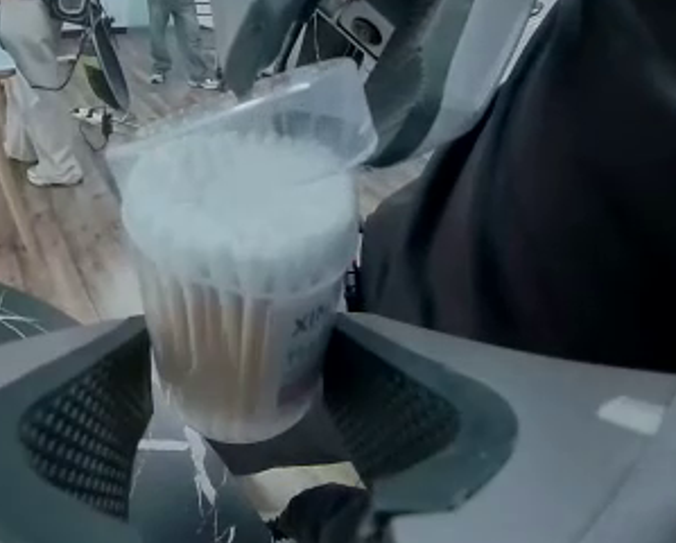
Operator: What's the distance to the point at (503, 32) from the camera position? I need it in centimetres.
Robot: about 6.7 cm
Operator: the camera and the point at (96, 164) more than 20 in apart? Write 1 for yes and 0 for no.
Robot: 1
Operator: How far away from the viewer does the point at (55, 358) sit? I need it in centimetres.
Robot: about 5.5 cm
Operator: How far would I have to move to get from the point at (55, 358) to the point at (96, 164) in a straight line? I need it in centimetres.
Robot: about 190.9 cm
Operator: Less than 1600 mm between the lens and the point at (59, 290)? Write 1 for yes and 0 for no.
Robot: 1
